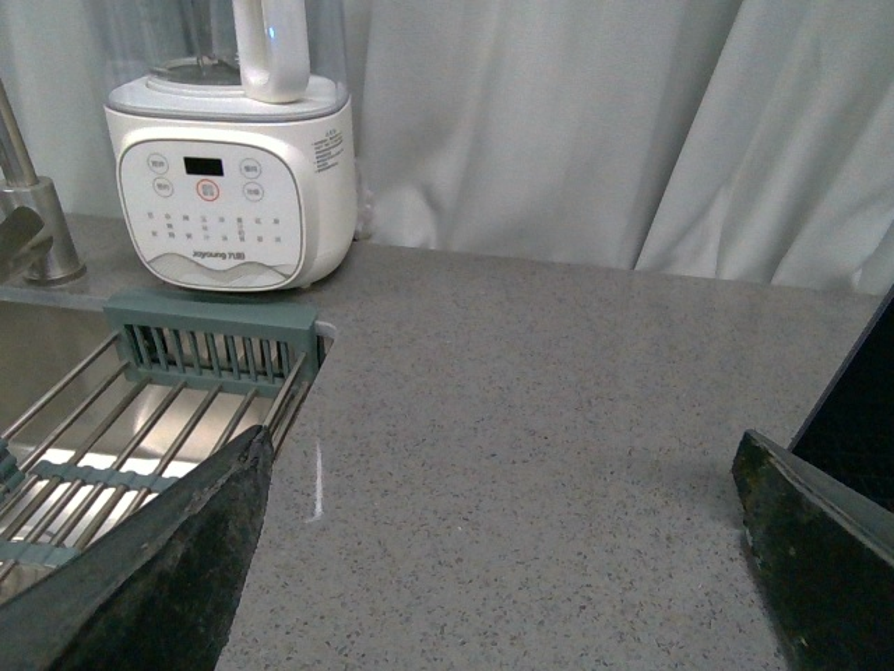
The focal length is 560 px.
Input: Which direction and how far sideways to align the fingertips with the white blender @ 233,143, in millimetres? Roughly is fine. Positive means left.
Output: 177
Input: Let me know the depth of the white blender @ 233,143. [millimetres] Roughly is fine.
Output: 437
